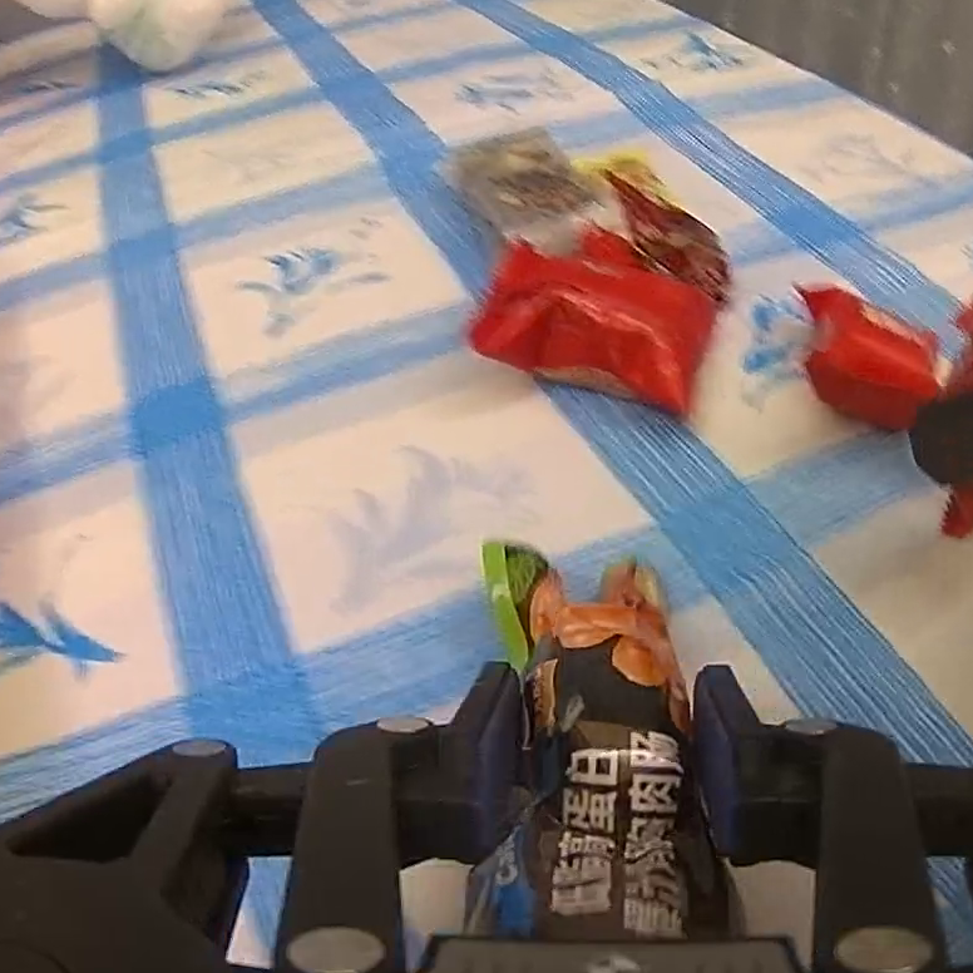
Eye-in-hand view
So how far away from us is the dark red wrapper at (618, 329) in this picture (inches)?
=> 9.8 inches
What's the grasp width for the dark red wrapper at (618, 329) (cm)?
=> 3.5 centimeters
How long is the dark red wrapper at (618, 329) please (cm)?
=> 6.2 centimeters
